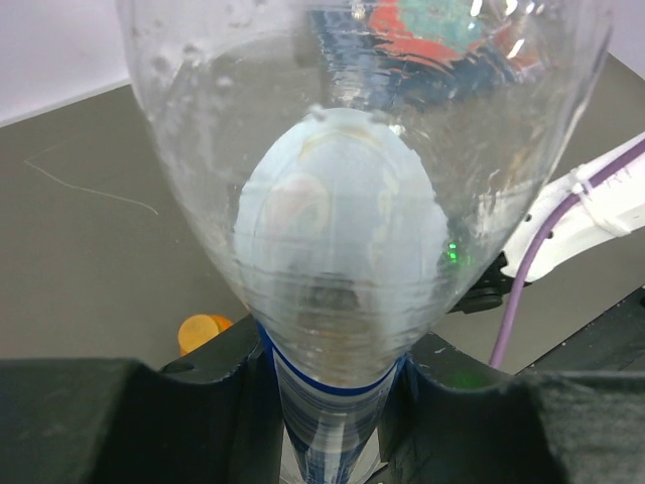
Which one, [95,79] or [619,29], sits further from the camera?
[619,29]

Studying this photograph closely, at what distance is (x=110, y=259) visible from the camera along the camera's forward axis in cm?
53.2

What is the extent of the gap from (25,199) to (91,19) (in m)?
0.294

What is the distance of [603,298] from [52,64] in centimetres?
89.5

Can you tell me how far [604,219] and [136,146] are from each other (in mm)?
620

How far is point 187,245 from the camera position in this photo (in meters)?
0.544

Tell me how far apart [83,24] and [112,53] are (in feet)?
0.197

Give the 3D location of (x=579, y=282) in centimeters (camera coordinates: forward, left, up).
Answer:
(53.3, -34.5, -5.5)

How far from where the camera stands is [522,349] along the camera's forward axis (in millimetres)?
491

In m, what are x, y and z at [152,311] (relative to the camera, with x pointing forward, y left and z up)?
(0.501, 0.224, -0.087)

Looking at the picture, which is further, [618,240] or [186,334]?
[618,240]

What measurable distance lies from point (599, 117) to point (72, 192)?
866 millimetres

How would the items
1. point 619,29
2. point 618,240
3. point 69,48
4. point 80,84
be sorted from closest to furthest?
1. point 618,240
2. point 69,48
3. point 80,84
4. point 619,29

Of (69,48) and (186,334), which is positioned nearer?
(186,334)

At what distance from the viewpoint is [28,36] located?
1.908ft

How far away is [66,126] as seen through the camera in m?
0.636

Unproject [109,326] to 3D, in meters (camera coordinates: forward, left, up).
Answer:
(0.491, 0.274, -0.105)

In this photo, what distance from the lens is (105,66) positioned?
2.196 ft

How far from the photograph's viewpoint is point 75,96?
67.0 cm

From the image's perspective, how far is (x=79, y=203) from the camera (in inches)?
22.46

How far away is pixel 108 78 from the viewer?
0.685 meters

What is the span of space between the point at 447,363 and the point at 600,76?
862 millimetres

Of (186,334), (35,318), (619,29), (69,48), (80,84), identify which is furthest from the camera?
(619,29)
